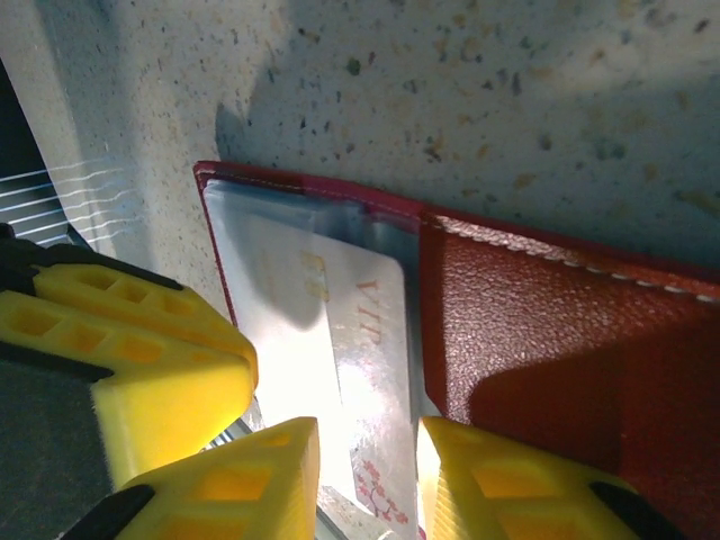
Find which of point column 41, row 360 and point column 336, row 453 lies farther from the camera.
a: point column 41, row 360
b: point column 336, row 453
b
Distance, the pale credit card at column 339, row 326 to point column 41, row 360?
a: 12.3cm
b: 17.2cm
c: 6.3cm
d: 8.8cm
c
So is the pale credit card at column 339, row 326 further from the camera than 19cm, would you say?
a: Yes
b: No
b
